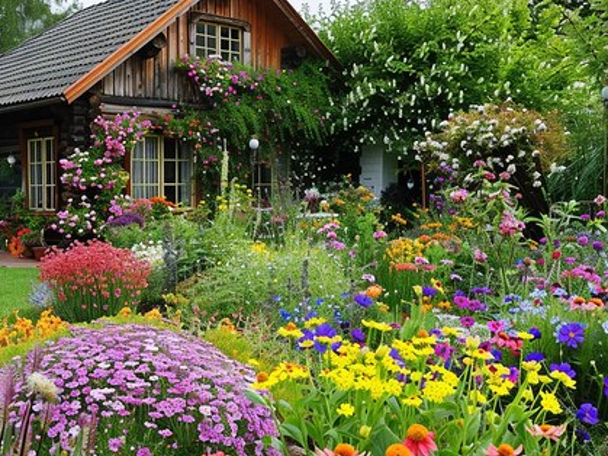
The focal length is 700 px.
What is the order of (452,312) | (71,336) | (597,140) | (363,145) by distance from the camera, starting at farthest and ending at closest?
(363,145), (597,140), (452,312), (71,336)

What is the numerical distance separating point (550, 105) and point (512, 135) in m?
5.89

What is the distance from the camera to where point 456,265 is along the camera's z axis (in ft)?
19.8

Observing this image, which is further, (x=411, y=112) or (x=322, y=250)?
(x=411, y=112)

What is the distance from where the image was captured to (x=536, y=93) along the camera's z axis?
13.9 m

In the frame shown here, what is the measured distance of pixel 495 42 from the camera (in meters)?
13.5

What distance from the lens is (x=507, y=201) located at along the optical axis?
5.97 m

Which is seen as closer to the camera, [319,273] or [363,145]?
[319,273]

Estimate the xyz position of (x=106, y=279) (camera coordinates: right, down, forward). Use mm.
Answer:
(-1536, 401, 5386)

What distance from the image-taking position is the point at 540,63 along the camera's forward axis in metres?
14.1

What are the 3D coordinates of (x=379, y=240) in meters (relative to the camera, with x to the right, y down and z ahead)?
(0.71, 0.11, 6.58)

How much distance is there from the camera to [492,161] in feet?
30.0

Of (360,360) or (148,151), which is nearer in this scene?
(360,360)

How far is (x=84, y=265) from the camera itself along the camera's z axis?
17.6ft

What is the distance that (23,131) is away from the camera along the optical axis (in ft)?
41.7

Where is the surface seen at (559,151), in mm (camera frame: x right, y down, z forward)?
(3480, -1041, 9621)

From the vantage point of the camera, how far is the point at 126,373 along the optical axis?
90.1 inches

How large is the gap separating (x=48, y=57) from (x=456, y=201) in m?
10.4

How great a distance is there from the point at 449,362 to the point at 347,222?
5933mm

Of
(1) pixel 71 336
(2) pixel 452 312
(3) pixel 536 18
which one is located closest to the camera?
(1) pixel 71 336

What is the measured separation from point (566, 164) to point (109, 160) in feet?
23.2

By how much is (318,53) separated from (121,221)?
6.45 meters

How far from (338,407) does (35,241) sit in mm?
10440
